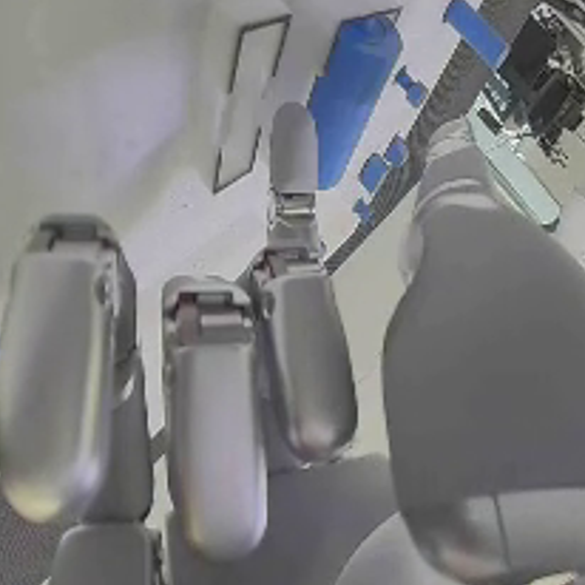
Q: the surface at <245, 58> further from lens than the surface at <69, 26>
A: Yes
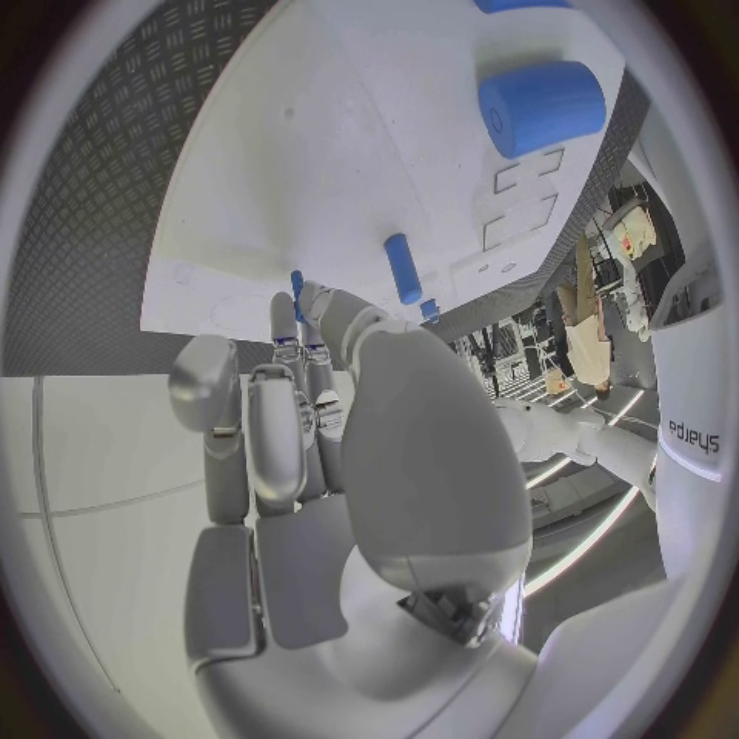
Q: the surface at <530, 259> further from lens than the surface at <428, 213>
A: Yes
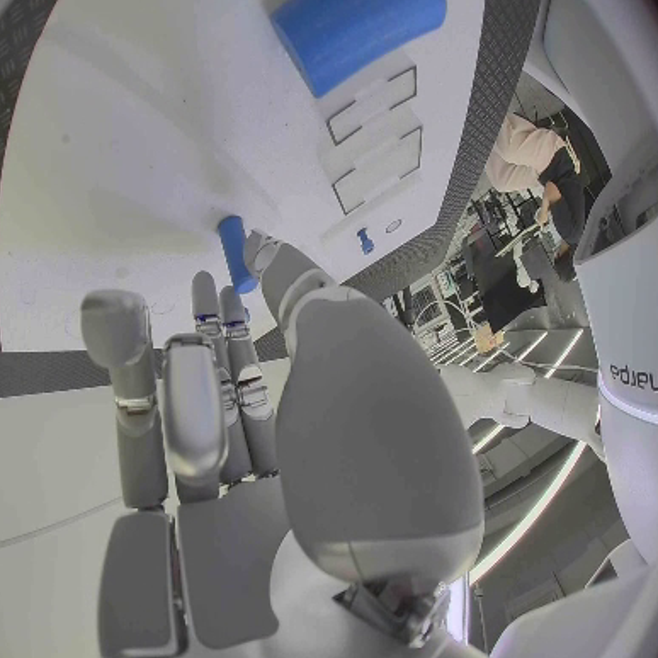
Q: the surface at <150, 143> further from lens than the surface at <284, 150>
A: No
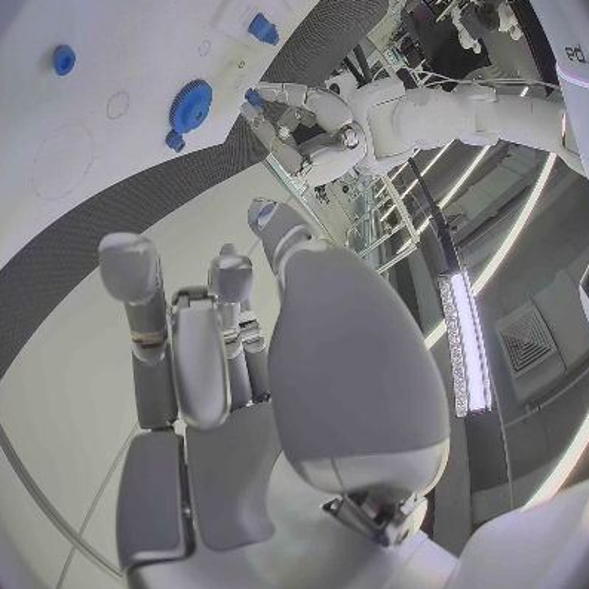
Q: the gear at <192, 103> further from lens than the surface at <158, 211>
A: No
